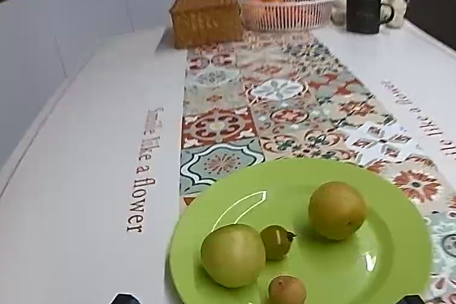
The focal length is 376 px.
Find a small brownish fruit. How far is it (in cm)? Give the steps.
Location: (287, 293)
Opposite edges: (268, 293), (306, 293)
Size in the image = 306 − 268 = 38 px
Actual size ≈ 2.7 cm
Depth = focal length × actual size ÷ size in the image = 376 × 2.7 ÷ 38 = 26.7 cm
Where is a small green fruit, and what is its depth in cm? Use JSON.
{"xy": [277, 242], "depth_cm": 29.7}
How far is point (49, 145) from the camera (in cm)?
50.9
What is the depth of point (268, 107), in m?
0.53
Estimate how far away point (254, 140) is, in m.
0.47
